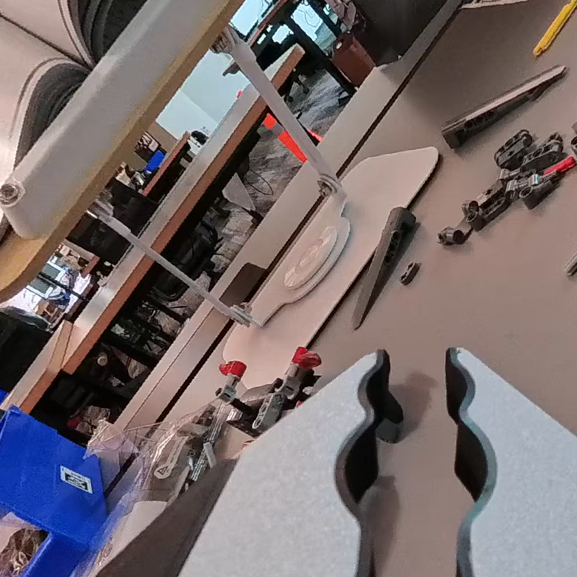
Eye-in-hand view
In this picture, how far from the camera is the spot at pixel (62,384)? Roughly is fine. 1.91 m
Tell me which of the spot at pixel (313,401) and the spot at pixel (145,267) is more distant from the lens. the spot at pixel (145,267)
Is it the spot at pixel (81,111) or the spot at pixel (422,511) that's closer to the camera? the spot at pixel (422,511)
How far away does the spot at pixel (83,293) sit from the point where this was shot? Roughly is fine. 3.98 m
Camera-to-spot at pixel (410,246) range? Roughly is fine. 0.35 m
Straight-line distance, the spot at pixel (62,384) to the spot at pixel (422,511)? Roughly is fine. 1.90 m
